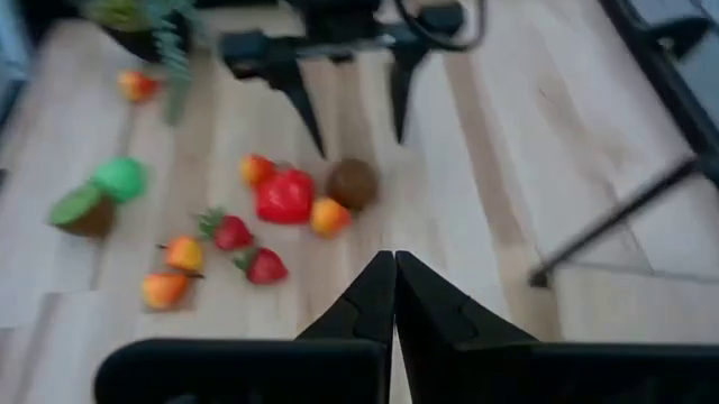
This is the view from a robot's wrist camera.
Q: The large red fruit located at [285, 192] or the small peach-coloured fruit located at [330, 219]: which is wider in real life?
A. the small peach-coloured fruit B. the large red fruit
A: B
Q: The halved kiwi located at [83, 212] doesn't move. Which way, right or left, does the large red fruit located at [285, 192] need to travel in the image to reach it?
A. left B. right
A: A
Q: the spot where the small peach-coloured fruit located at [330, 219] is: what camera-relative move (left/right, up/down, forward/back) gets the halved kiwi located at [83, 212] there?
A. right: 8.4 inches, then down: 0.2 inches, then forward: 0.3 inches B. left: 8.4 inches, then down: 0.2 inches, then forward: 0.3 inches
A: A
